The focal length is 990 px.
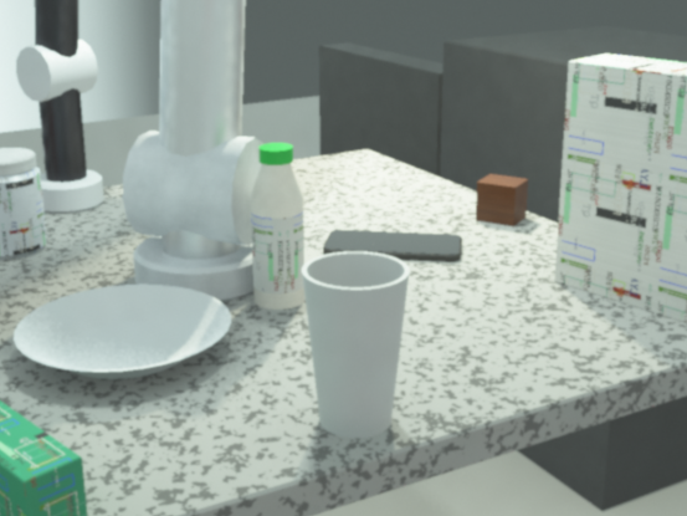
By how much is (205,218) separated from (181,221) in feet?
0.083

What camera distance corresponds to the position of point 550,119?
1.859 m

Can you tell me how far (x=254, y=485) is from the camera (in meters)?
0.627

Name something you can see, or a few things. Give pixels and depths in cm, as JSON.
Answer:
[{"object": "jar", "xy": [6, 203], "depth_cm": 99.3}, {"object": "cup", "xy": [355, 337], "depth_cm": 64.9}]

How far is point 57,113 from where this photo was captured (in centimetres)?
114.1

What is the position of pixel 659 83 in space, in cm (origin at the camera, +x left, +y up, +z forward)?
(-26.1, 14.4, 82.8)

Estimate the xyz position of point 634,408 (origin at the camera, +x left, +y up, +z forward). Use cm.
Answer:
(-22.2, -11.5, 77.6)

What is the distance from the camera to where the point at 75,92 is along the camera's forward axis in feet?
3.761

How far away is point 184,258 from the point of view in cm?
91.6

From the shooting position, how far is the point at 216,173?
2.869ft

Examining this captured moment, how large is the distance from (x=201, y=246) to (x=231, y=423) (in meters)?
0.251

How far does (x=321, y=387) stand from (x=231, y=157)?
279 millimetres

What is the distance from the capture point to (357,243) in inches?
40.93

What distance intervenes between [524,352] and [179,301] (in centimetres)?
29.8

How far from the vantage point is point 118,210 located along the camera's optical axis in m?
1.179
